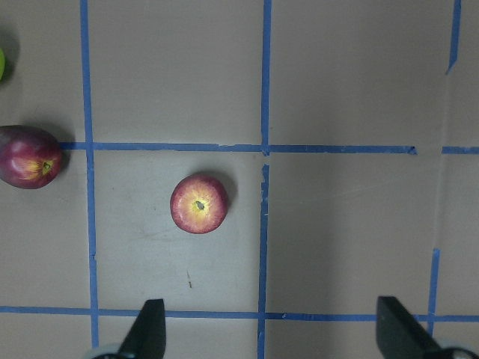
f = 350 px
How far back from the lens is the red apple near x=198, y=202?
422 millimeters

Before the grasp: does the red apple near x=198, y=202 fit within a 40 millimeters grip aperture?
no

